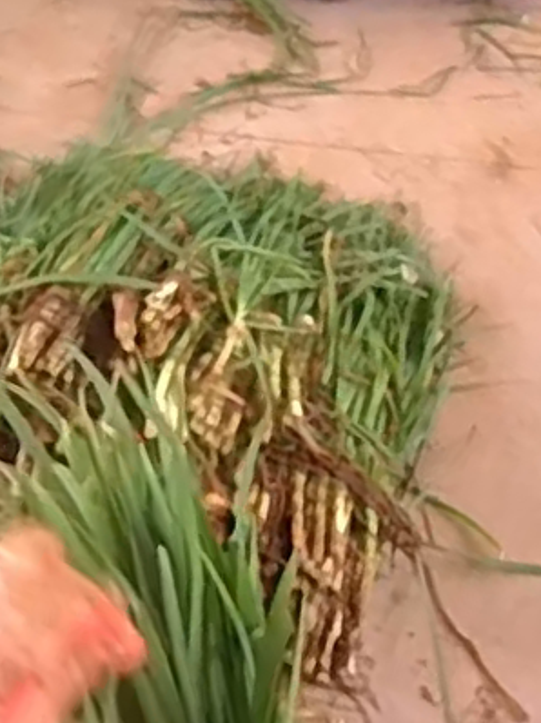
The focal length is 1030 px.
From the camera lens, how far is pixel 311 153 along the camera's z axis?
1368 millimetres

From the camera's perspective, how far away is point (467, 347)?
1144 millimetres

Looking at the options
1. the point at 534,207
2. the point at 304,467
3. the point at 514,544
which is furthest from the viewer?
the point at 534,207

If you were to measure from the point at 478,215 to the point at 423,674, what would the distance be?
1.985ft

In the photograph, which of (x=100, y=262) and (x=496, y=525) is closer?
(x=100, y=262)

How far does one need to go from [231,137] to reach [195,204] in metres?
0.322

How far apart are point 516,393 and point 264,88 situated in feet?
2.008

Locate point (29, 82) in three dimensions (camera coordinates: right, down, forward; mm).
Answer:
(-353, -409, 1468)

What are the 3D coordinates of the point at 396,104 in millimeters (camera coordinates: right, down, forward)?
(180, -367, 1444)

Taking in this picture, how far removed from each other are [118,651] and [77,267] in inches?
21.34

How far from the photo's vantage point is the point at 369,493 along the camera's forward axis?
0.895m

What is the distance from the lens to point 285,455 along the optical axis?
888mm

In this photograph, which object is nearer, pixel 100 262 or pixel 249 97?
pixel 100 262

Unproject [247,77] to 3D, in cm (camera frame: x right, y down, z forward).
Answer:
(-3.3, -41.7, 147.5)

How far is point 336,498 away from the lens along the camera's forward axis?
2.884ft

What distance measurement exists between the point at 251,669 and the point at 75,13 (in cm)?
135.7

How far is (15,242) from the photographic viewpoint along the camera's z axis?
909mm

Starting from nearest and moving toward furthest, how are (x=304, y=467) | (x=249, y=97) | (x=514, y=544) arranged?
1. (x=304, y=467)
2. (x=514, y=544)
3. (x=249, y=97)

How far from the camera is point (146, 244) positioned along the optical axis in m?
0.953

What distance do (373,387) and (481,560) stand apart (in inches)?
7.24

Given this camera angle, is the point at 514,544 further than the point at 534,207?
No

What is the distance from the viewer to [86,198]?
3.239 feet

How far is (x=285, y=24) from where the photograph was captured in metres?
1.565
